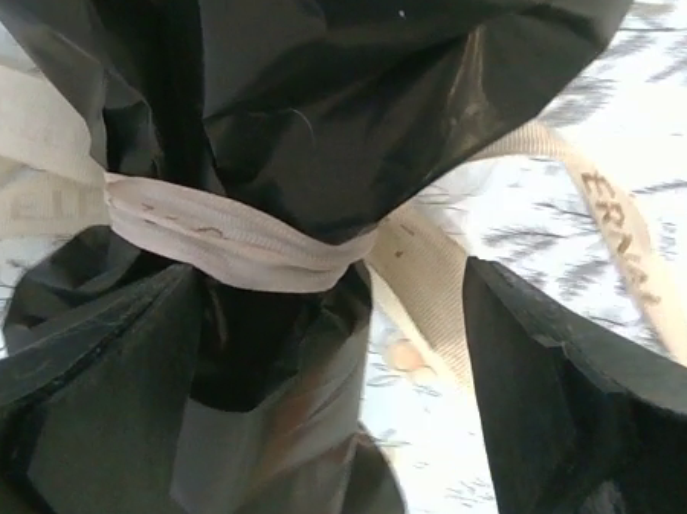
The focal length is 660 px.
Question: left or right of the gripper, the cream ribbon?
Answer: I'm going with left.

